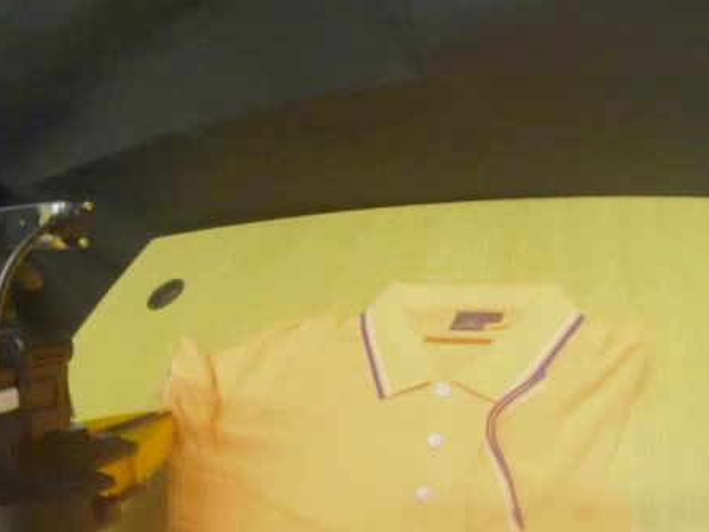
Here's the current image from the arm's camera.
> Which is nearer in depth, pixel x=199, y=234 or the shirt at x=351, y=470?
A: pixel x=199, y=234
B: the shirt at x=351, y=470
B: the shirt at x=351, y=470
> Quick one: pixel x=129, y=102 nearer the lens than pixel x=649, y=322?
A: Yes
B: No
B: No
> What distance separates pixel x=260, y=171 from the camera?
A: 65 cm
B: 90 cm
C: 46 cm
A: 65 cm
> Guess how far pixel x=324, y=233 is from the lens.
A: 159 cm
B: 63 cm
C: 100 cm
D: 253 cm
B: 63 cm
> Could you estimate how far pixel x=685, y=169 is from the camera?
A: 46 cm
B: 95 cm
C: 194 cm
A: 46 cm
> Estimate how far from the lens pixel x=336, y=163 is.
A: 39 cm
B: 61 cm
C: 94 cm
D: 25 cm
B: 61 cm
